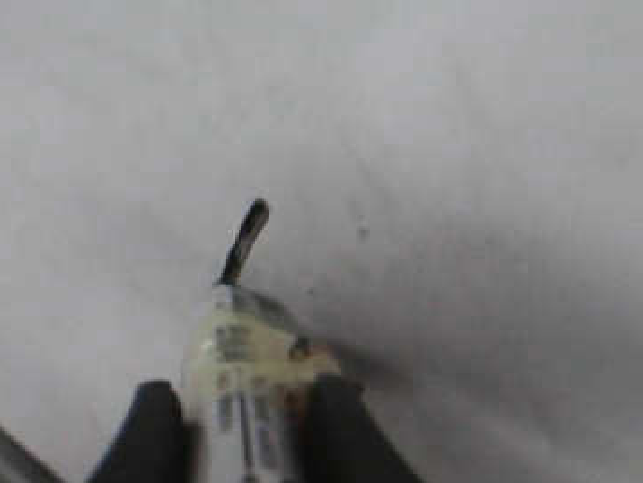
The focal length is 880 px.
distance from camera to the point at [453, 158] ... 15.9 cm
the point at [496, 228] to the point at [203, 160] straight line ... 6.4 cm
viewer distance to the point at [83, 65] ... 19.8 cm
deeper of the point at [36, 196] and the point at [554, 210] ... The point at [36, 196]
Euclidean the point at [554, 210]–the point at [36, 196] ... 12.8 cm
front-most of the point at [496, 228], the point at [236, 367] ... The point at [236, 367]
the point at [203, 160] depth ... 18.6 cm
